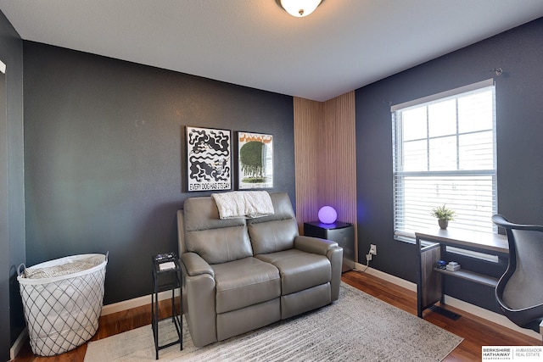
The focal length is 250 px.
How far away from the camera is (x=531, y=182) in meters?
1.96

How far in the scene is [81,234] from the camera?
2281mm

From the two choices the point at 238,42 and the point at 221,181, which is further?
the point at 221,181

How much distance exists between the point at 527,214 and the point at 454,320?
108 centimetres

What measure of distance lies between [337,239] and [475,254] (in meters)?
1.39

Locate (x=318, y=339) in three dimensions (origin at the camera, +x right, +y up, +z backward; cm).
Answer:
(37, -124, -193)

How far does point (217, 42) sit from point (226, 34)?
0.16 m

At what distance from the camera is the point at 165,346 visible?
5.96ft

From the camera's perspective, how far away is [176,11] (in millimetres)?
1755

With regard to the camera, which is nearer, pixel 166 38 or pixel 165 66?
pixel 166 38

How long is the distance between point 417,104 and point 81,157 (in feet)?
11.3

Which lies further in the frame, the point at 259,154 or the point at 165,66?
the point at 259,154

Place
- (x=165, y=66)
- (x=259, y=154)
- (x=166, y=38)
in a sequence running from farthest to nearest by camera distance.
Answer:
(x=259, y=154)
(x=165, y=66)
(x=166, y=38)

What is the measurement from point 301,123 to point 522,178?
2.49 m

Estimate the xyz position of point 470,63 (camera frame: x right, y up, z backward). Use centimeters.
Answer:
(184, 109, -229)

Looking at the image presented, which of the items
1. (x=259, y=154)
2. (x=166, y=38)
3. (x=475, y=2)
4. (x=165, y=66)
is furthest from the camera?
(x=259, y=154)

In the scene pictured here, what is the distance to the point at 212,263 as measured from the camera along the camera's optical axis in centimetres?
235

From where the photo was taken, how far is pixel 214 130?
295 cm

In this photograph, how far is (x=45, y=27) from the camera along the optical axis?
1.92 metres

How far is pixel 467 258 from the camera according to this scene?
232 cm

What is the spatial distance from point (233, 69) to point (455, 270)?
9.77 ft

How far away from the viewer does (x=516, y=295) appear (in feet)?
4.42

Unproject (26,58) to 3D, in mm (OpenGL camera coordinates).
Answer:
(-2076, 1036, -2094)
